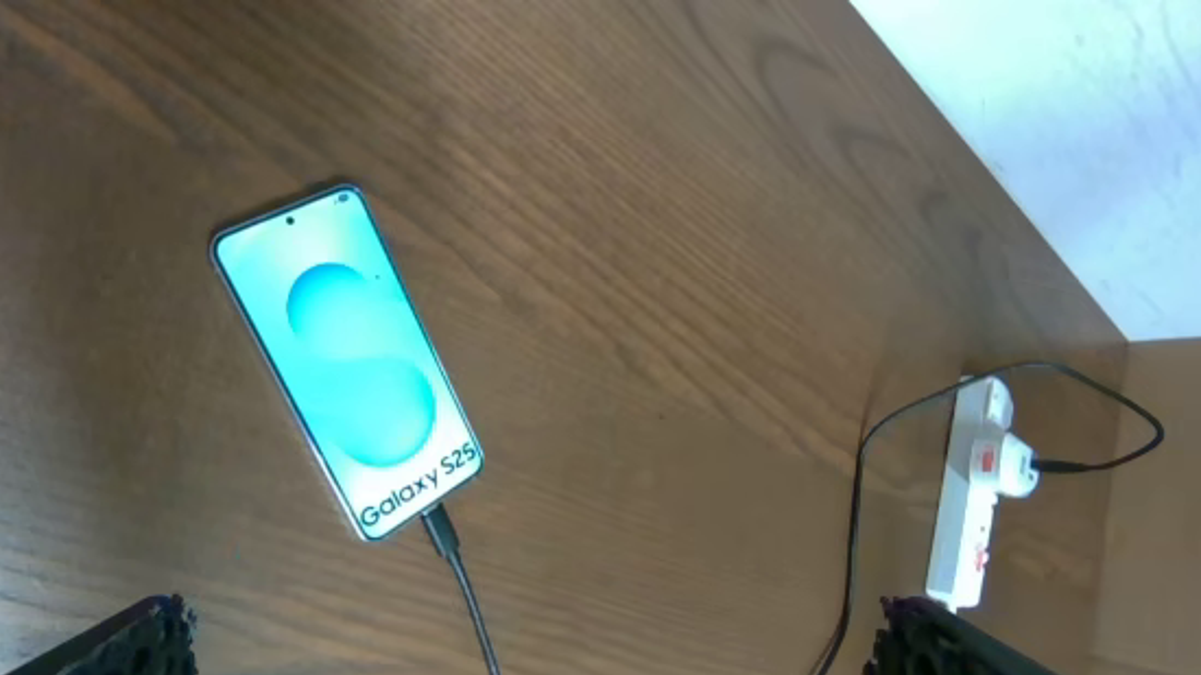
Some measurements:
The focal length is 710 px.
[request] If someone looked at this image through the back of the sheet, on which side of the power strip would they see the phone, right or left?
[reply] Right
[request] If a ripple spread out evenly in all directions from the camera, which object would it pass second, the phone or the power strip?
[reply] The power strip
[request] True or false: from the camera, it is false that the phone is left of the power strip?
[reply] False
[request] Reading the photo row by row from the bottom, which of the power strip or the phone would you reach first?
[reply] The power strip
